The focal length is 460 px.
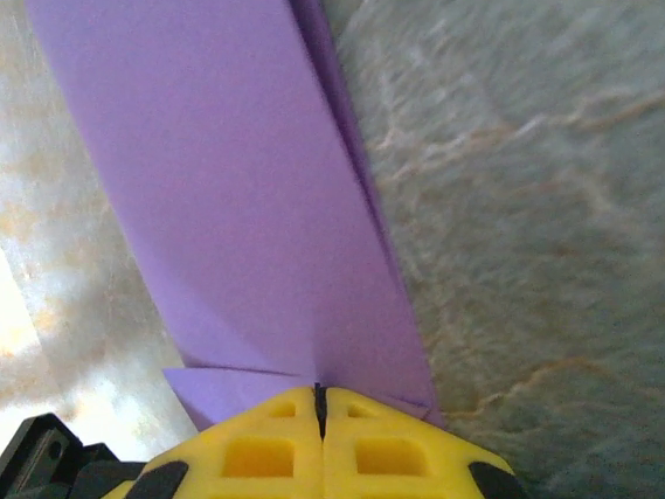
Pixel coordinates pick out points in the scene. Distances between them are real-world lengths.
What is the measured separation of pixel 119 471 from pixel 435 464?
11.5 centimetres

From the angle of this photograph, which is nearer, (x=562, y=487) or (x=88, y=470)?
(x=562, y=487)

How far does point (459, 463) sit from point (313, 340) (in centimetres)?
3.6

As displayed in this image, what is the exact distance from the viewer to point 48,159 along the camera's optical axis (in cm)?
21.3

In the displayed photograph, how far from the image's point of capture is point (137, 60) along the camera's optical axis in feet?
0.34

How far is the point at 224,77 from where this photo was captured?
8.3cm

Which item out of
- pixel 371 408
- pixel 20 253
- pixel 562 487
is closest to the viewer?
pixel 562 487

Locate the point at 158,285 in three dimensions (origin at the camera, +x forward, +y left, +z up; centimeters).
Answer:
(14.4, 5.5, -1.1)

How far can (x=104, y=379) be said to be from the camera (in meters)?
0.30

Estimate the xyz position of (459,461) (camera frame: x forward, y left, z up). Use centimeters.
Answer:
(6.5, -1.8, -3.0)

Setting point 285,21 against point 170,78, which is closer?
point 285,21

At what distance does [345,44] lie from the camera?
62mm

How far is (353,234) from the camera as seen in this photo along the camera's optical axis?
0.238 feet

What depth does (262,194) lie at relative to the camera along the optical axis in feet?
0.28

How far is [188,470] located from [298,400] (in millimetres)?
25

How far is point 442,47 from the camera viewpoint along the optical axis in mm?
52

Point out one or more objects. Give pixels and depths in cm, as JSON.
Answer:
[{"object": "paper", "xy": [217, 163], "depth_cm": 9.4}]

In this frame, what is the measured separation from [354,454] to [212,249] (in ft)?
0.20
